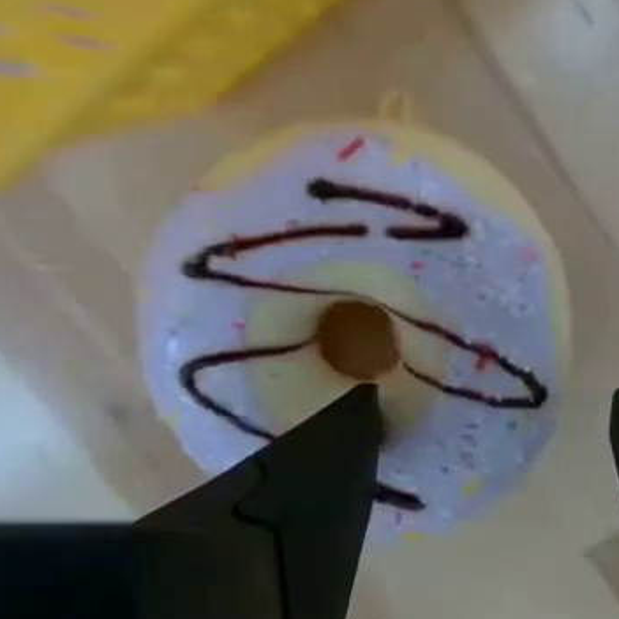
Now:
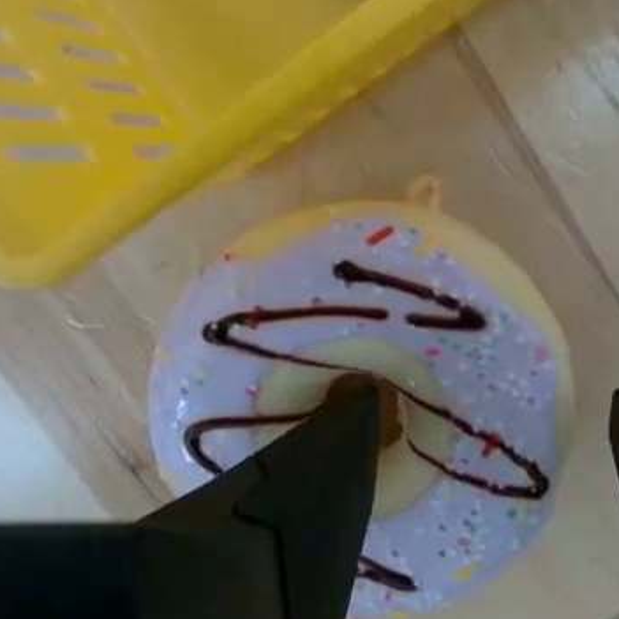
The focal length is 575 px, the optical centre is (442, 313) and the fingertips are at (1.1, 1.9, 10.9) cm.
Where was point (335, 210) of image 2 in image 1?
[304, 128]
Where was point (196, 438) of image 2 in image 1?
[190, 378]
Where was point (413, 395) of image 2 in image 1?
[401, 313]
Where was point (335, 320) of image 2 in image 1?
[314, 240]
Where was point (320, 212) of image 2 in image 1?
[288, 132]
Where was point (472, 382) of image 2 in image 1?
[460, 293]
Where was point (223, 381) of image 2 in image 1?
[209, 317]
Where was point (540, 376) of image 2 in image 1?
[529, 281]
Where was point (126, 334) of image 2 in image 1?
[101, 276]
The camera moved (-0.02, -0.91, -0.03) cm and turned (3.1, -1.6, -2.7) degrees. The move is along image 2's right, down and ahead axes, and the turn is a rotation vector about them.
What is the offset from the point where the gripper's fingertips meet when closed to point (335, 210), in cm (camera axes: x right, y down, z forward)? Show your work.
Match in image 1: (304, 128)
Lens distortion: small
Without the rotation = (304, 128) rotated by (-3.1, 1.6, 2.7) degrees = (331, 157)
Parallax in y = 157 - 210 = -53 px
Pixels from centre = 157 - 313 = -156 px
Depth = (focal length * move down - pixels from centre * move ahead) / parallax = (575 * (-0.91) - (-156) * (-0.03)) / (-53) = (-523.25 - 4.68) / (-53) = -527.93 / (-53) = 10.0 cm
Right of the camera = (x - centre x) * depth / focal length = (335 - 442) * 10.0 / 575 = -1.9 cm
Down from the camera = (y - centre y) * depth / focal length = (210 - 313) * 10.0 / 575 = -1.8 cm
From the fingertips = (right, down, depth) - fingertips = (-1.9, -1.8, 10.0) - (1.1, 1.9, 10.9) = (-3.0, -3.7, -0.9) cm
If I closed now, would that point be between the fingertips? no
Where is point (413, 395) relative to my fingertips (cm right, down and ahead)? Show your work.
Match in image 1: (401, 313)
Lens distortion: small
Without the rotation = (401, 313) rotated by (-3.1, 1.6, 2.7) degrees = (416, 343)
Parallax in y = 343 - 395 = -52 px
Pixels from centre = 343 - 313 = 30 px
Depth = (focal length * move down - pixels from centre * move ahead) / parallax = (575 * (-0.91) - 30 * (-0.03)) / (-52) = (-523.25 - (-0.9)) / (-52) = -522.35 / (-52) = 10.0 cm
Right of the camera = (x - centre x) * depth / focal length = (413 - 442) * 10.0 / 575 = -0.5 cm
Down from the camera = (y - centre y) * depth / focal length = (395 - 313) * 10.0 / 575 = 1.4 cm
From the fingertips = (right, down, depth) - fingertips = (-0.5, 1.4, 10.0) - (1.1, 1.9, 10.9) = (-1.6, -0.5, -0.9) cm
If I closed now, would that point be between the fingertips? yes
